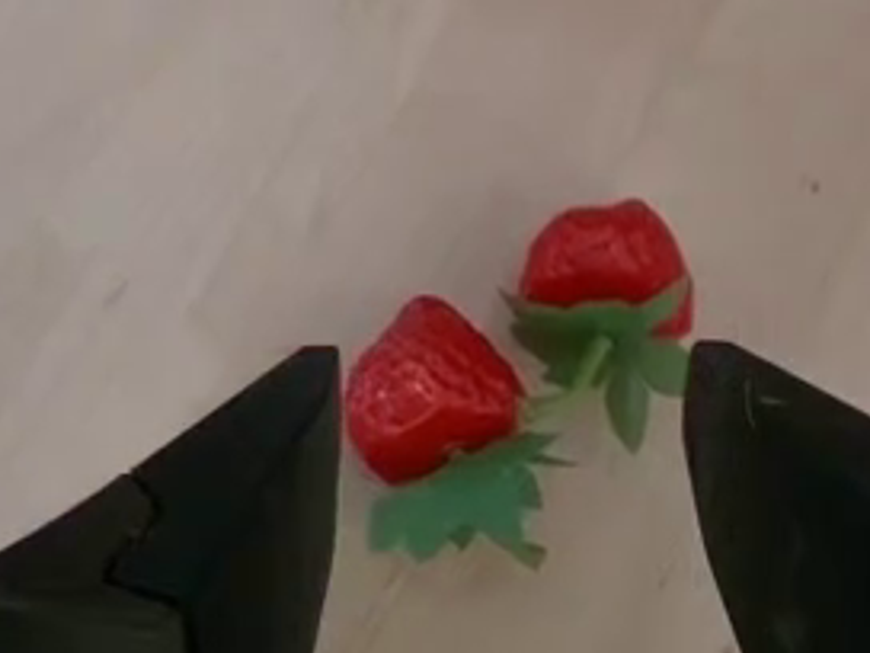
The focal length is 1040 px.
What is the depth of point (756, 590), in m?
0.078
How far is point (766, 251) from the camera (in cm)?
21.2
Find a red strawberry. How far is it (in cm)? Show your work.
Location: (609, 299)
Edges: (556, 382), (671, 232)
Apparent size = √((671 − 556)² + (382 − 232)²) = 189 px
True size ≈ 3.4 cm
Depth = focal length × true size ÷ apparent size = 1040 × 3.4 ÷ 189 = 18.7 cm
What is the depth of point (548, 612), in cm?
18.8
